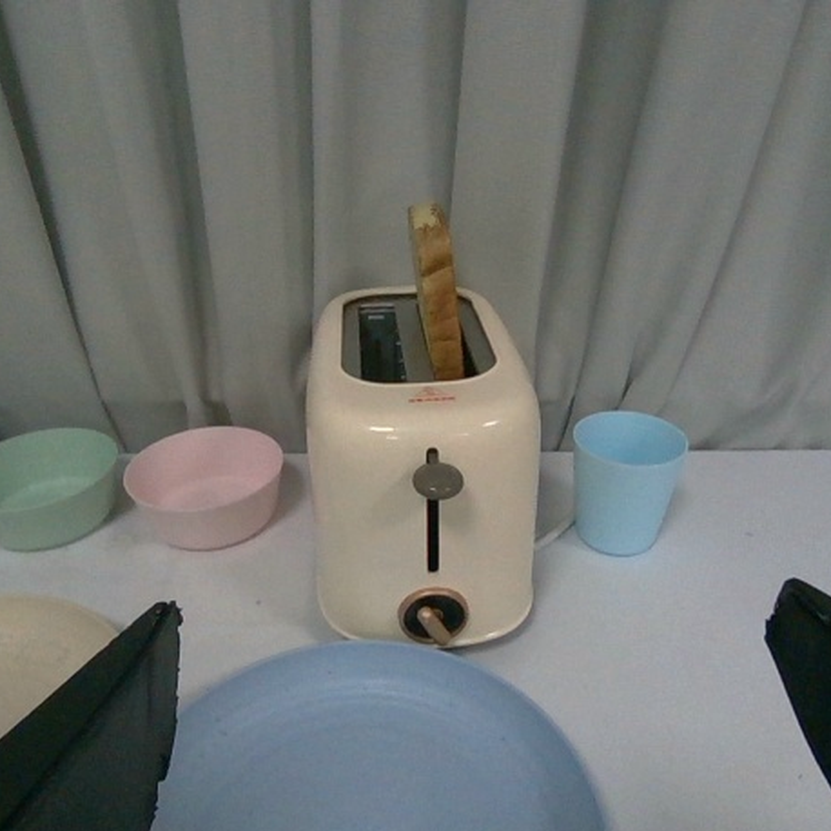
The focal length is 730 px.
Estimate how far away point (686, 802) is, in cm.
34.9
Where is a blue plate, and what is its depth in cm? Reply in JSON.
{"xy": [347, 753], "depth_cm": 36.8}
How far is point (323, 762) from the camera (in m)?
0.364
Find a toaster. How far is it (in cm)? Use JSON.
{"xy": [425, 463], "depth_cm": 35.2}
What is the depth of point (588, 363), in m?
0.573
